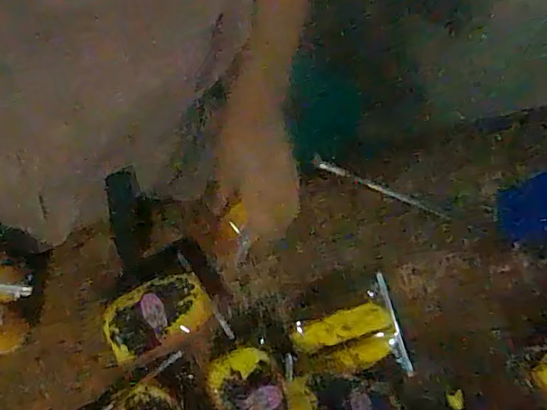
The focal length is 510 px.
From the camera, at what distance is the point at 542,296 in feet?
1.875

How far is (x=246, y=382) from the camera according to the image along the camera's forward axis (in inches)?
19.38

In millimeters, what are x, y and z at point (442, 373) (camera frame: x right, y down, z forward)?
(177, 179, 552)

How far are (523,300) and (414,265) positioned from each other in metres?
0.115

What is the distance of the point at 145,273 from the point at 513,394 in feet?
1.314

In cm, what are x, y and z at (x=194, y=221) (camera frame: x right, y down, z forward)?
(-9.2, 1.9, 56.9)

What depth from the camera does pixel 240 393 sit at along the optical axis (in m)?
0.488

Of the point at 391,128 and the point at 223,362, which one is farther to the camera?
the point at 391,128

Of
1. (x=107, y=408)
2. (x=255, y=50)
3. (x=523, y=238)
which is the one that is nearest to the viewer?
(x=255, y=50)

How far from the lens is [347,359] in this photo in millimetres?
513

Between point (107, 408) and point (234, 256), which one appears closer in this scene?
point (107, 408)

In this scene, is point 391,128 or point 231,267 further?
point 391,128

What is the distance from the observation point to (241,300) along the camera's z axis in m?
0.555

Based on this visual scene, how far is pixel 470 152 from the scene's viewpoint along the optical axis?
0.620 m

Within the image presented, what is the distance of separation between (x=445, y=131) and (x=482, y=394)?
29.4 centimetres

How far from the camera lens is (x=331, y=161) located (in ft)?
2.013

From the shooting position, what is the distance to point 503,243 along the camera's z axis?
0.599 meters

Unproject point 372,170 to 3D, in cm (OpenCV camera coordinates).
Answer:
(11.5, -3.9, 62.2)

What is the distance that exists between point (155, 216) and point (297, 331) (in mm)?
202

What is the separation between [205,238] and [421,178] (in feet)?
0.871

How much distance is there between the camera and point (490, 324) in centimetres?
56.6

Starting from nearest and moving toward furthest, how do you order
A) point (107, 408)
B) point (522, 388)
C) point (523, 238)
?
point (107, 408)
point (522, 388)
point (523, 238)

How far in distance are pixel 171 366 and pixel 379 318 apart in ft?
0.716
